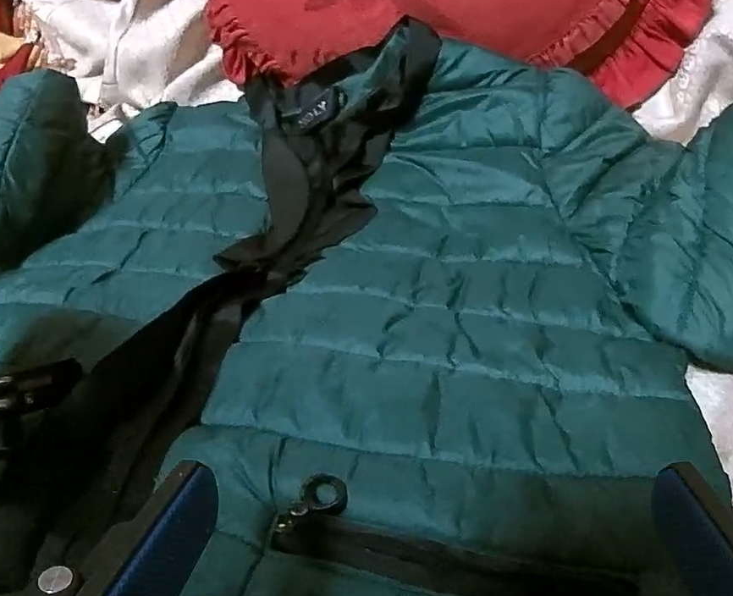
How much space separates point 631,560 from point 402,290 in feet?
0.514

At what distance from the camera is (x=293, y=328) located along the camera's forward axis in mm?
226

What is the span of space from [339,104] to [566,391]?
0.917ft

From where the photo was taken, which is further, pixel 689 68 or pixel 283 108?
pixel 283 108

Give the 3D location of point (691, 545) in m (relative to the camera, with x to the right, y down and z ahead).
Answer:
(0.063, 0.049, 0.079)

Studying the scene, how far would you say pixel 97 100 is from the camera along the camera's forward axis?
1.789ft

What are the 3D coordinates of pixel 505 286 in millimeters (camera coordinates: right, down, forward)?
(67, -6, 245)

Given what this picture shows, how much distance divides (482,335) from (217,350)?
114mm

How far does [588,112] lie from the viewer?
0.316 metres

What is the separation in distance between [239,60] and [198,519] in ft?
1.471

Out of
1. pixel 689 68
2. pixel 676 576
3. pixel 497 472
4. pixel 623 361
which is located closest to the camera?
pixel 676 576

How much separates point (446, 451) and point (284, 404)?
0.063 metres

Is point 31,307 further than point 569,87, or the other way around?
point 569,87

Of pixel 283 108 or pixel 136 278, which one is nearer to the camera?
pixel 136 278

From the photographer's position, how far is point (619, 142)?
30.8 centimetres

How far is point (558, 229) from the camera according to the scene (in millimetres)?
278

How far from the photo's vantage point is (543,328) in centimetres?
21.9

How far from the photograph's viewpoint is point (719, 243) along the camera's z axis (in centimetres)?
21.7

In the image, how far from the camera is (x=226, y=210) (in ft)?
1.099

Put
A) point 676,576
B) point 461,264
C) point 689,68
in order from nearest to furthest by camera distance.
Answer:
point 676,576, point 461,264, point 689,68

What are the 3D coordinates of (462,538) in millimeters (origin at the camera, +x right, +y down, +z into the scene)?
(27, 72, 142)

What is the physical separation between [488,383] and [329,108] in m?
0.266

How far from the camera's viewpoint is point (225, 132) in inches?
16.07
